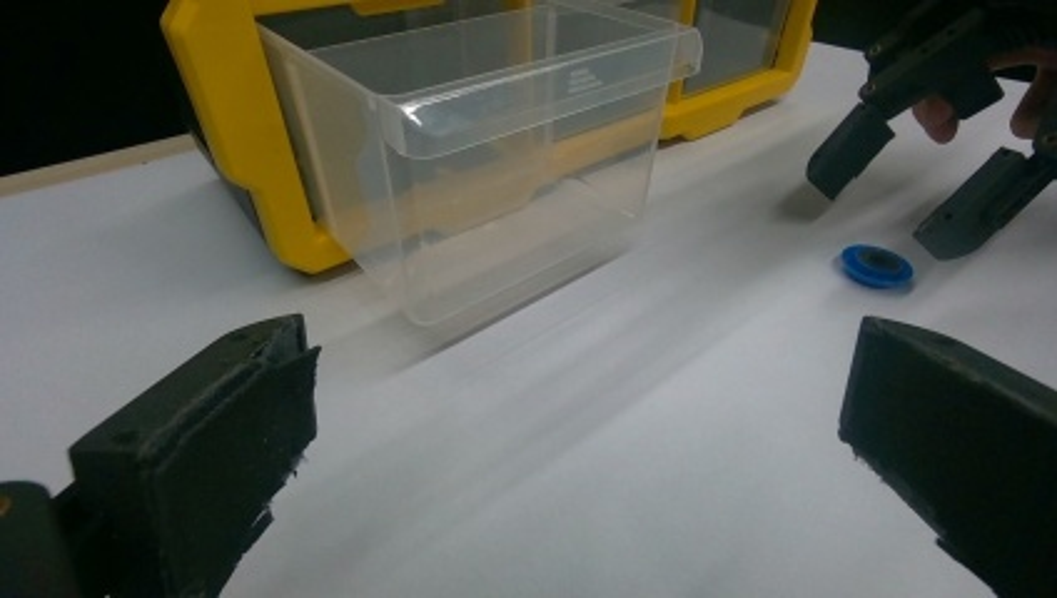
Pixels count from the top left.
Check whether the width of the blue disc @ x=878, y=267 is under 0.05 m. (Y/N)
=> Y.
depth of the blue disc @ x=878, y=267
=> Its depth is about 0.242 m.
